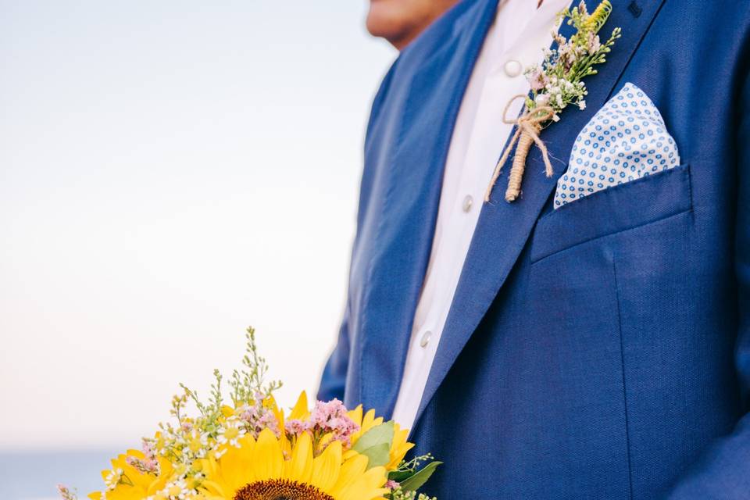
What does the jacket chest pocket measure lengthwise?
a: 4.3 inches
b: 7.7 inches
a
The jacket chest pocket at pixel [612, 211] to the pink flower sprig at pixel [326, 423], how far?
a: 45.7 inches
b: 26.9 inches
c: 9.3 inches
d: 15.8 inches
c
